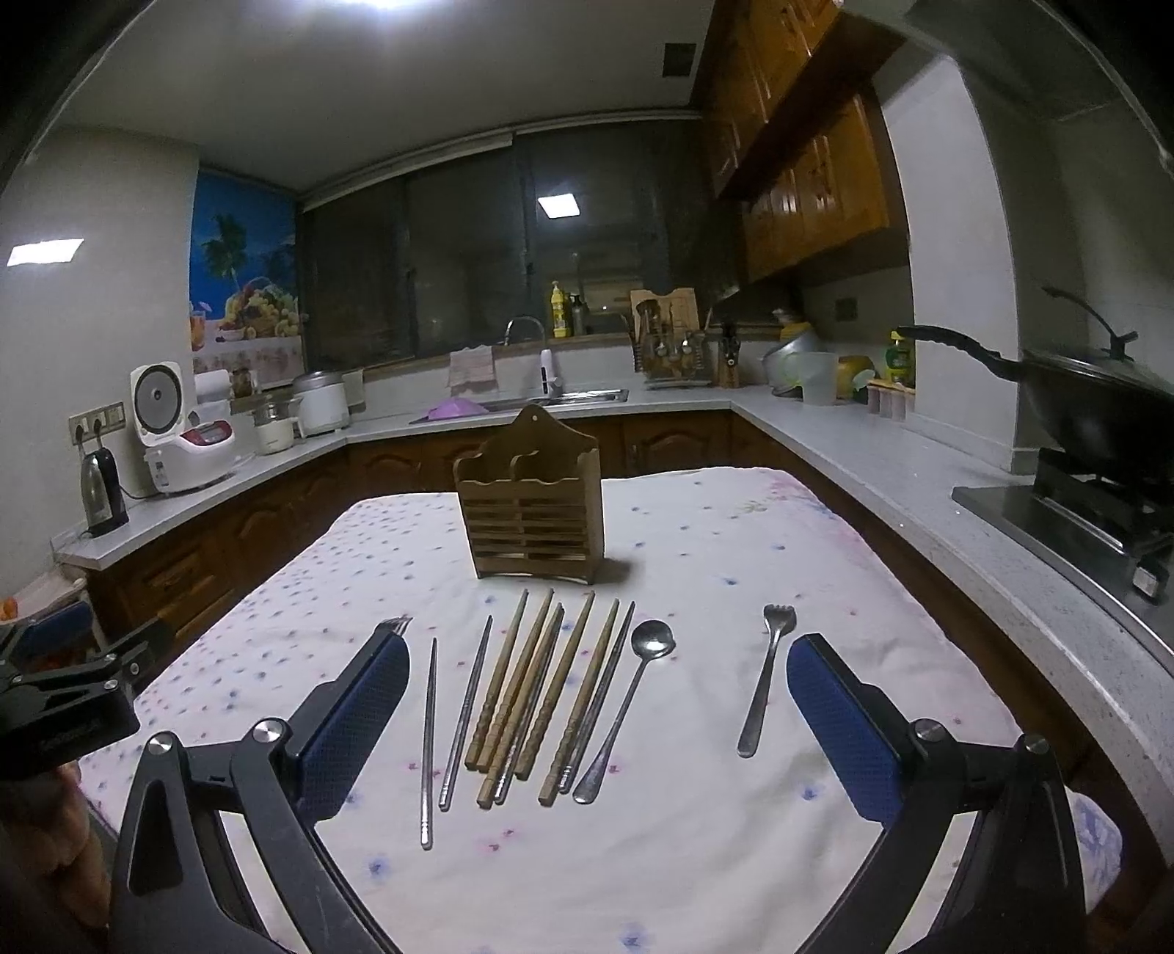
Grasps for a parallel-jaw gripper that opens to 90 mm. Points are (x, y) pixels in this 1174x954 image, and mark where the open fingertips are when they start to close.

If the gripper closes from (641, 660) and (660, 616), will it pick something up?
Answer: Yes

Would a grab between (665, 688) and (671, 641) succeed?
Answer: No

